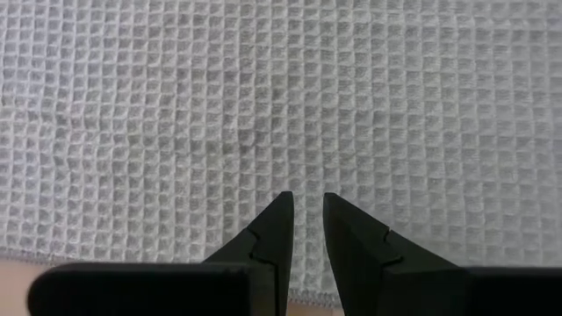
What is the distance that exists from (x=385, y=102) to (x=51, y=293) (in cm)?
12.6

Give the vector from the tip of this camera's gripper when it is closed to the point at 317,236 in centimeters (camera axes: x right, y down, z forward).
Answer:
(0.5, 1.4, 1.5)

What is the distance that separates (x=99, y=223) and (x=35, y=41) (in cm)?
10.0

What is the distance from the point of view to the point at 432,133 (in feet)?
0.409

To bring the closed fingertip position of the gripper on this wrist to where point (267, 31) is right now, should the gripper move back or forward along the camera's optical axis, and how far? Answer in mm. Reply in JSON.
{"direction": "forward", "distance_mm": 25}

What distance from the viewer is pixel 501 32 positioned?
0.406 feet

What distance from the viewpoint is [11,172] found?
0.457ft

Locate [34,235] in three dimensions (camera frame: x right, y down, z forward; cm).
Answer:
(-12.0, 3.6, 13.6)

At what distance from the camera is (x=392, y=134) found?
0.126 metres

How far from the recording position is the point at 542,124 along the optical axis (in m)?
0.121

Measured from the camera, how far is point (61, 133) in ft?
0.456

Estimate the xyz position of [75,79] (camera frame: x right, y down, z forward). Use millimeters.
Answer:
(-105, -41, 141)

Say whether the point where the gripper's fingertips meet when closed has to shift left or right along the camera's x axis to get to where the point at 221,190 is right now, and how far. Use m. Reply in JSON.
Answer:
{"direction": "left", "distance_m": 0.038}

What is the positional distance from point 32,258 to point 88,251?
0.028 m

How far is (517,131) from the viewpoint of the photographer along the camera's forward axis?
0.400ft

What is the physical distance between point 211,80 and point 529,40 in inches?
5.60

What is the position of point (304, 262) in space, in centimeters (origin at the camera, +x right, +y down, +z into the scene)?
(0.9, 4.4, 12.4)

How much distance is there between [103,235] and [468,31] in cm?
19.2

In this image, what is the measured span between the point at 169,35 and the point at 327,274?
13.5 cm

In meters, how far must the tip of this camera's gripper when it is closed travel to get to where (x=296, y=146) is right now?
0.033

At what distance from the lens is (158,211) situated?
132mm

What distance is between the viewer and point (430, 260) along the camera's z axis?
0.059 meters
